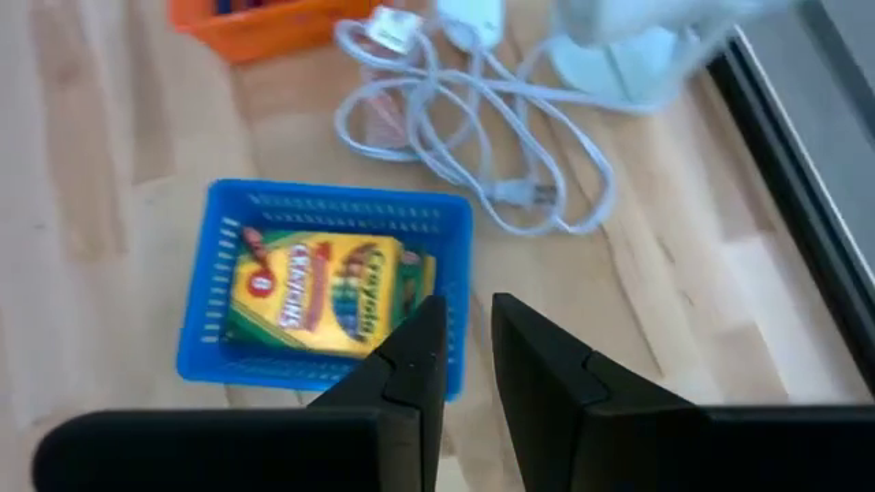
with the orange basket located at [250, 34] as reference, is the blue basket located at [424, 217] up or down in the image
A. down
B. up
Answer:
A
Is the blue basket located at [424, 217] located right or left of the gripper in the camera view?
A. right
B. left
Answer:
B
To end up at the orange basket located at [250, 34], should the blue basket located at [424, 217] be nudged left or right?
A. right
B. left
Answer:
B
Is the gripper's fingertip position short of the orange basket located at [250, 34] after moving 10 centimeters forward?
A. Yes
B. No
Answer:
A
